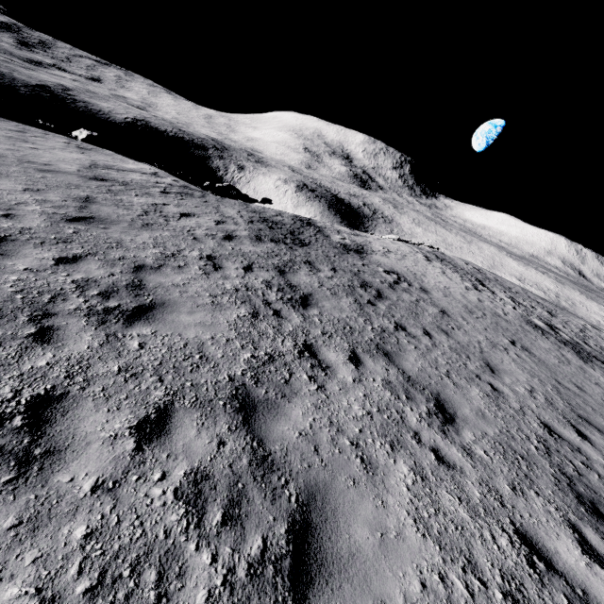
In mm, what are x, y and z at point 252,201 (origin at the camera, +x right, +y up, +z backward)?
(-3640, 7384, -22188)

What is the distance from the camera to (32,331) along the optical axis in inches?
151

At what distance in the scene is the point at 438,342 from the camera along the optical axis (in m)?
9.09

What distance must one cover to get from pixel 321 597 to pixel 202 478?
1.43 m

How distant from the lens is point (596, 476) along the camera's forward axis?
5805 millimetres

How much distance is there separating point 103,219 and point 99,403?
20.9 ft

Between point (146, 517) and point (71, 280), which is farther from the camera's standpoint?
point (71, 280)

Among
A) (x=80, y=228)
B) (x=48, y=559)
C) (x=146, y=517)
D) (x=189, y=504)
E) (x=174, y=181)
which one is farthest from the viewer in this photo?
(x=174, y=181)

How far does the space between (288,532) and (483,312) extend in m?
14.9

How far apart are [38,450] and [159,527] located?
126 centimetres

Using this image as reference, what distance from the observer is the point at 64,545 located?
7.13 ft

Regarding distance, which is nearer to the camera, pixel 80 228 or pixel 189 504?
pixel 189 504

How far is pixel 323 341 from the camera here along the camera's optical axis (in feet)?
21.5

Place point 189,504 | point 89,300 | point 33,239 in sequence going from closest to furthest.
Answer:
point 189,504 → point 89,300 → point 33,239

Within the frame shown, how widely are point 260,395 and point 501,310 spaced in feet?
56.3

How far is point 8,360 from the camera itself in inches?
131

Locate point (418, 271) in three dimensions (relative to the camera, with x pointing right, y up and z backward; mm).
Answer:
(6905, 1817, -17891)

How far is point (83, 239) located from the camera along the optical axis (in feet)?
21.3

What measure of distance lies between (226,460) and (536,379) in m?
10.0

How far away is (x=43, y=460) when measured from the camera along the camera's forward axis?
2.59 meters

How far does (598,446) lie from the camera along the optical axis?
22.5ft

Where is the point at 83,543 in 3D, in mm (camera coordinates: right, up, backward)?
(-1608, -1775, -2223)

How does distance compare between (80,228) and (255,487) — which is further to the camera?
(80,228)
